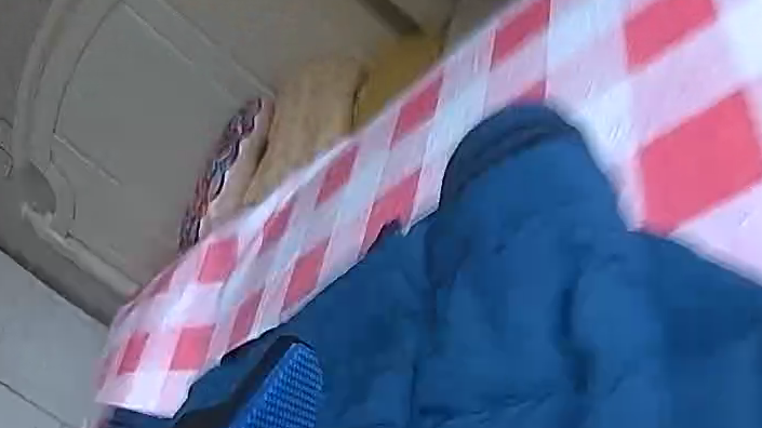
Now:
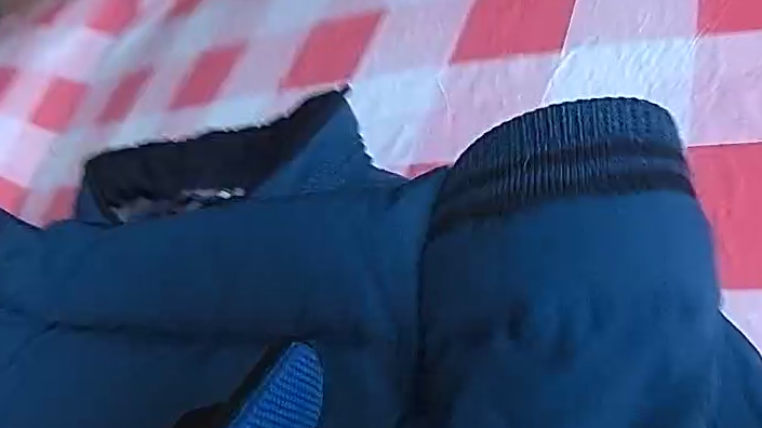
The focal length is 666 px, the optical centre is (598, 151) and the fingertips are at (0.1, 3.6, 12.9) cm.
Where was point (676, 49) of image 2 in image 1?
[616, 93]
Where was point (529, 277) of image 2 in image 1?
[474, 222]
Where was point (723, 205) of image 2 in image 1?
[664, 175]
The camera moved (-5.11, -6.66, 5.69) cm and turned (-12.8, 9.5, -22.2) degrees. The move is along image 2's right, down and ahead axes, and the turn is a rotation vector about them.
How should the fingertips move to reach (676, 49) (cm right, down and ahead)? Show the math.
In image 1: (616, 93)
Lens distortion: small
Corrected for the turn = (616, 93) rotated by (12.8, -9.5, 22.2) degrees = (557, -70)
Parallax in x = 557 - 676 = -119 px
Pixels from centre = 557 - 598 = -41 px
Depth = (focal length · move right - pixels from centre · move ahead) / parallax = (666 · (-5.11) - (-41) · 5.69) / (-119) = (-3403.26 - (-233.29)) / (-119) = -3169.97 / (-119) = 26.6 cm
Right of the camera = (x - centre x) · depth / focal length = (676 - 598) · 26.6 / 666 = 3.1 cm
Down from the camera = (y - centre y) · depth / focal length = (49 - 151) · 26.6 / 666 = -4.1 cm
From the fingertips = (right, down, depth) - fingertips = (3.1, -4.1, 26.6) - (0.1, 3.6, 12.9) = (3.0, -7.7, 13.7) cm
Between the fingers? no
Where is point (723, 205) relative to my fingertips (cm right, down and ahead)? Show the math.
In image 1: (664, 175)
Lens distortion: small
Corrected for the turn = (664, 175) rotated by (12.8, -9.5, 22.2) degrees = (571, 30)
Parallax in y = 30 - 205 = -175 px
Pixels from centre = 30 - 151 = -121 px
Depth = (focal length · move down - pixels from centre · move ahead) / parallax = (666 · (-6.66) - (-121) · 5.69) / (-175) = (-4435.56 - (-688.49)) / (-175) = -3747.07 / (-175) = 21.4 cm
Right of the camera = (x - centre x) · depth / focal length = (723 - 598) · 21.4 / 666 = 4.0 cm
Down from the camera = (y - centre y) · depth / focal length = (205 - 151) · 21.4 / 666 = 1.7 cm
From the fingertips = (right, down, depth) - fingertips = (4.0, 1.7, 21.4) - (0.1, 3.6, 12.9) = (3.9, -1.9, 8.5) cm
Between the fingers? no
